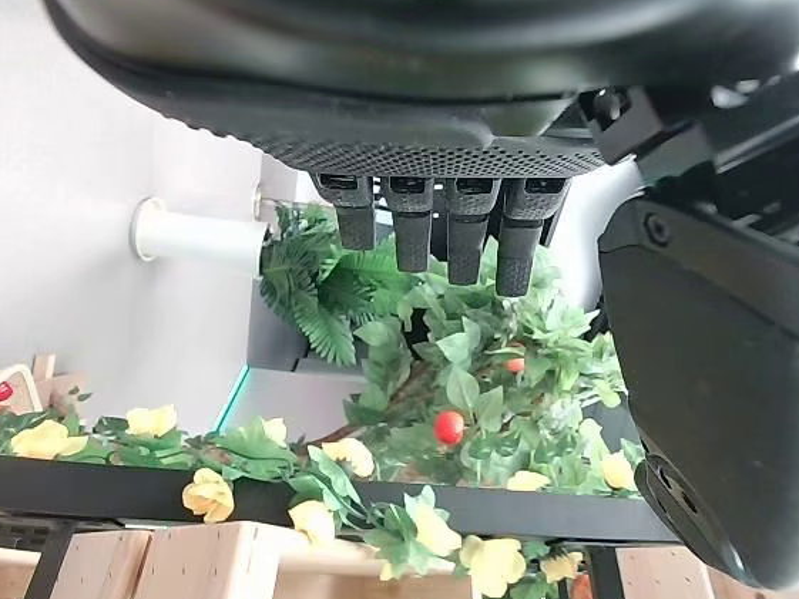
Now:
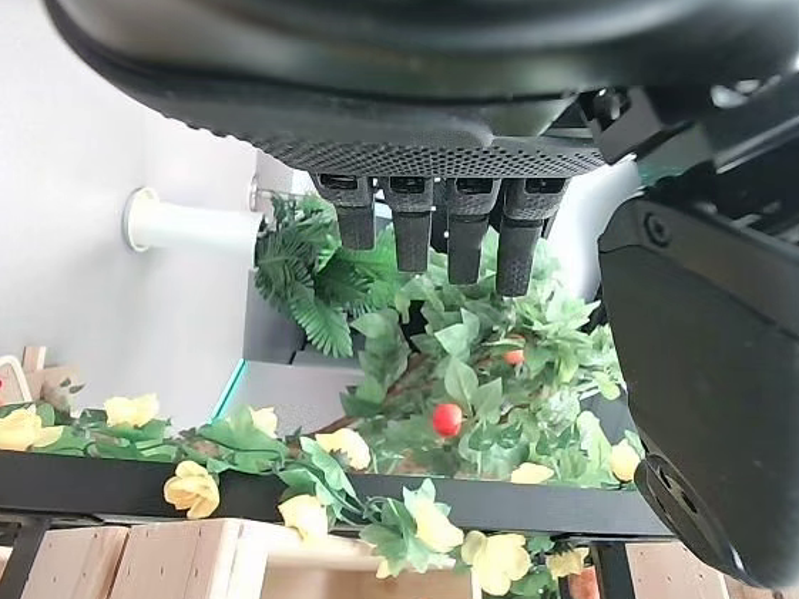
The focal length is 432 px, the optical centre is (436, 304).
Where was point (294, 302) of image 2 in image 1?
[298, 310]
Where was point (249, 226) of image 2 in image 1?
[255, 236]
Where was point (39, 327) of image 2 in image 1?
[48, 336]
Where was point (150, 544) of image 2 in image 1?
[172, 546]
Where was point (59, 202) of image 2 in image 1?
[69, 214]
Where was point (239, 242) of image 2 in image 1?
[245, 251]
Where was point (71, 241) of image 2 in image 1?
[81, 251]
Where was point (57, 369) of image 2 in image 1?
[66, 377]
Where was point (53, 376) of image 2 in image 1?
[62, 384]
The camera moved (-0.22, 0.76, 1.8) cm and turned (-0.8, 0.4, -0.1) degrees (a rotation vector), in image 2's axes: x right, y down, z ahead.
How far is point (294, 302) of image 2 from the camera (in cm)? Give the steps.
Same point in image 1: (298, 310)
Lens distortion: small
With the camera's turn undone = (298, 310) rotated by (0.8, -0.4, 0.1) degrees = (295, 304)
Disparity in y = 304 - 302 = 2 px, too small to triangulate
Depth: about 147.9 cm
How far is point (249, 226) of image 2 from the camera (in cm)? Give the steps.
Same point in image 1: (255, 236)
Lens distortion: small
With the camera's turn undone = (255, 236) rotated by (0.8, -0.4, 0.1) degrees = (251, 229)
Disparity in y = 229 - 226 = 3 px, too small to triangulate
Depth: about 156.9 cm
